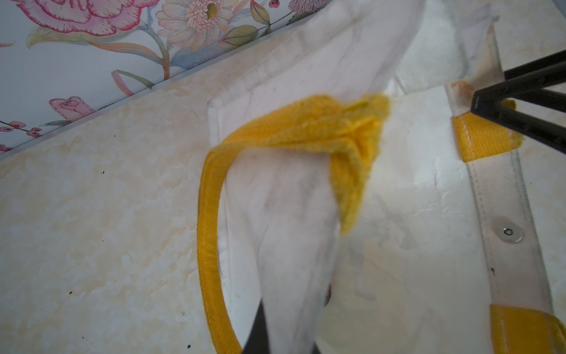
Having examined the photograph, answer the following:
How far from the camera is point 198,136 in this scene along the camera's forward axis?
1.100 ft

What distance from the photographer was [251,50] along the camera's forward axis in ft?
1.170

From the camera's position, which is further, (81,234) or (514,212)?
(81,234)

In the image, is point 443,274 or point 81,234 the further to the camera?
point 81,234

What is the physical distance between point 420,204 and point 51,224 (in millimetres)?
531

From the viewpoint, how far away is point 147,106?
0.342m

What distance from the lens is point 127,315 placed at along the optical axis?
298 mm

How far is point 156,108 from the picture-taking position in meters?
0.342

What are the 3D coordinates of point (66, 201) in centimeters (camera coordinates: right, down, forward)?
(-34.9, 3.7, 32.0)

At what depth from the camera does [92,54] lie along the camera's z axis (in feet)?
0.896

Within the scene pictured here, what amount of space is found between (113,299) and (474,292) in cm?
46.5

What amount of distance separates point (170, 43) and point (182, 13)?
0.168 feet

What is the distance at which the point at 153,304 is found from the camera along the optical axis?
0.300 meters

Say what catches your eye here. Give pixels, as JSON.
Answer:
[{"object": "yellow handle", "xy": [211, 214]}]

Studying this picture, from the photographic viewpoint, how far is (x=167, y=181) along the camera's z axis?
0.325 meters

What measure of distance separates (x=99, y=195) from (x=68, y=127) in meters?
0.133

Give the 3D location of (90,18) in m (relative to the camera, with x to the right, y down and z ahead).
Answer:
(-0.234, -0.180, 0.237)

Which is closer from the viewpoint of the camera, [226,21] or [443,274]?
[443,274]
